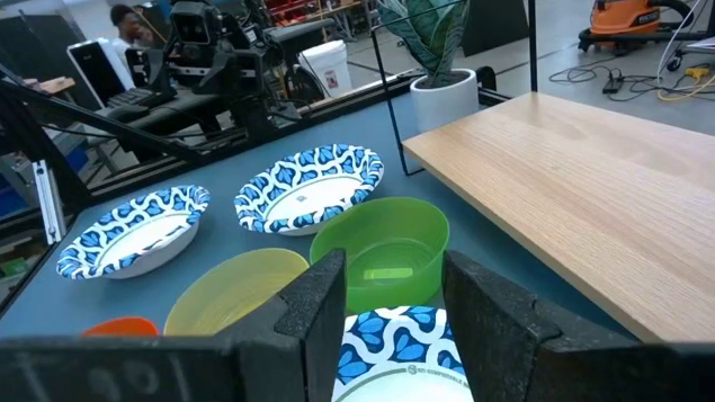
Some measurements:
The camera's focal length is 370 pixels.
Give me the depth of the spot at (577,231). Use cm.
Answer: 26 centimetres
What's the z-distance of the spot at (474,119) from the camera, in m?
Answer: 0.45 metres
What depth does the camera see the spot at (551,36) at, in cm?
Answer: 360 centimetres
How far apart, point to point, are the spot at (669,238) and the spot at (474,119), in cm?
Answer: 26 centimetres
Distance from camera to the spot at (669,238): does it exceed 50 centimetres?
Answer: no
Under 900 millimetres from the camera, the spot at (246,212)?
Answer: yes
